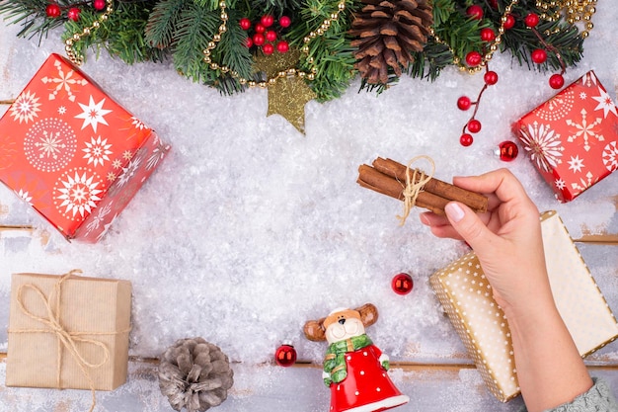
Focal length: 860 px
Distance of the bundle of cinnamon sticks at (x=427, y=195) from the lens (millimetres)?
Roughly 812 millimetres from the viewpoint.

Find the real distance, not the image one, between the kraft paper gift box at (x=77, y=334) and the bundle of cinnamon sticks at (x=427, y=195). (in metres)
About 0.370 metres.

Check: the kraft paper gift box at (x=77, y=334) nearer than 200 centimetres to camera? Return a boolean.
true

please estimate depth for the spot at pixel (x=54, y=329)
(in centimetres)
About 84.5 centimetres from the camera.

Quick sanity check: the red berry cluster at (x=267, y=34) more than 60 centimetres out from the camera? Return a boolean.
true

